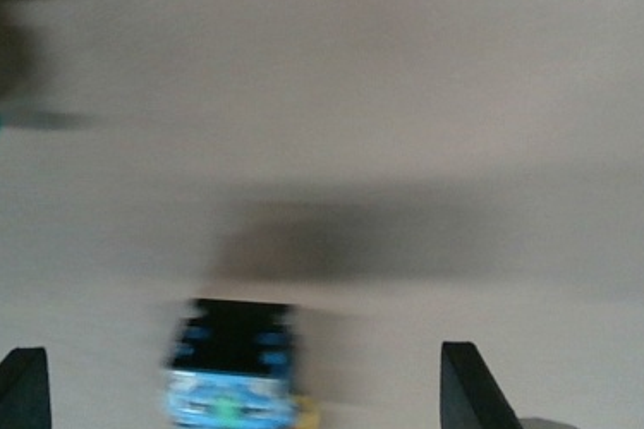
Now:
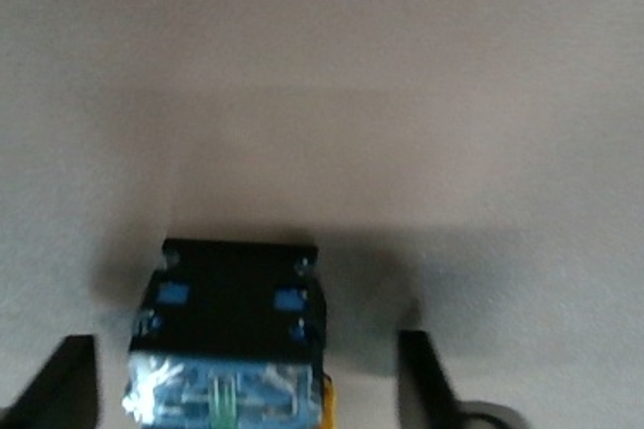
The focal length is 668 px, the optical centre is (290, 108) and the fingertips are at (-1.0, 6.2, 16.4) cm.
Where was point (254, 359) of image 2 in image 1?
[246, 375]
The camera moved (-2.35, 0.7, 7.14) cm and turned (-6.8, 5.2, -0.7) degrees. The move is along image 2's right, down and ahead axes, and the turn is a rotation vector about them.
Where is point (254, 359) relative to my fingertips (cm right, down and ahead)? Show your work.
Same point in image 1: (246, 375)
Lens distortion: small
Corrected for the turn = (246, 375) rotated by (6.8, -5.2, 0.7) degrees = (185, 288)
Parallax in y = 288 - 359 = -71 px
Pixels from centre = 288 - 108 = 180 px
Depth = (focal length × move down - pixels from centre × move ahead) / parallax = (668 × 0.7 - 180 × 7.14) / (-71) = (467.6 - 1285.2) / (-71) = -817.6 / (-71) = 11.5 cm
Right of the camera = (x - centre x) × depth / focal length = (254 - 290) × 11.5 / 668 = -0.6 cm
Down from the camera = (y - centre y) × depth / focal length = (359 - 108) × 11.5 / 668 = 4.3 cm
Offset = (right, down, depth) - fingertips = (-0.6, 4.3, 11.5) - (-1.0, 6.2, 16.4) = (0.4, -1.9, -4.9) cm
Between the fingers? no
